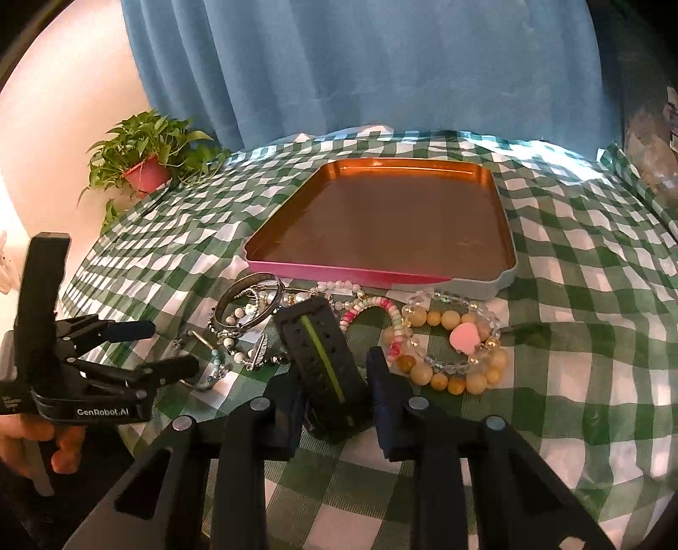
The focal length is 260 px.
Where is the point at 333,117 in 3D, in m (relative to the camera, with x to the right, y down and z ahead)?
(-0.009, -0.395, 0.512)

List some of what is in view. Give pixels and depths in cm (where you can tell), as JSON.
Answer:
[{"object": "black watch strap", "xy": [322, 360], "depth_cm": 9.7}, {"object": "tray", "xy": [382, 271]}]

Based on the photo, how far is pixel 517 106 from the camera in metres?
0.297

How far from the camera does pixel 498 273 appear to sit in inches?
7.18

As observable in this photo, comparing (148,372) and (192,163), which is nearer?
(148,372)

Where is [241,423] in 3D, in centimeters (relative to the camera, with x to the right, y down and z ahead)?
(-2.7, 3.9, 6.3)

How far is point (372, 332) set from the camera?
0.563ft

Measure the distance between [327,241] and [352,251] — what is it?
0.113 feet

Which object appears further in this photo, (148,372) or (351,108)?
(351,108)

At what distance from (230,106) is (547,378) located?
2.690ft

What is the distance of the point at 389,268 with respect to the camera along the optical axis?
215mm

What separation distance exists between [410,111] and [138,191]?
73.5 centimetres

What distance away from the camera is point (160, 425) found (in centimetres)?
14.3

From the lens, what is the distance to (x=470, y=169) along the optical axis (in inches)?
12.30

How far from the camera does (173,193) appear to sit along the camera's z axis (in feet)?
1.990

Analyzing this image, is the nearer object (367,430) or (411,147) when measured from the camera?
(367,430)

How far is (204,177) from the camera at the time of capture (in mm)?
638

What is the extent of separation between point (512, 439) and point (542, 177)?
0.404m
